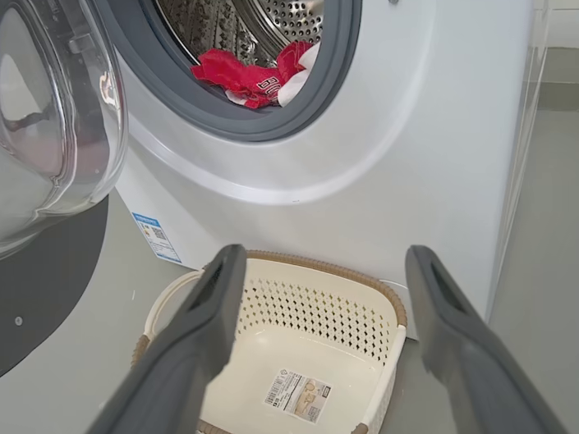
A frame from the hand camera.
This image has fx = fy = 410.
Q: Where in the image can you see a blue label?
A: x=157, y=237
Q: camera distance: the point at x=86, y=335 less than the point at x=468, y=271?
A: no
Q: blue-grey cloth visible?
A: no
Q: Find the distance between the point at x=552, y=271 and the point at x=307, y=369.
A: That's roughly 37.6 cm.
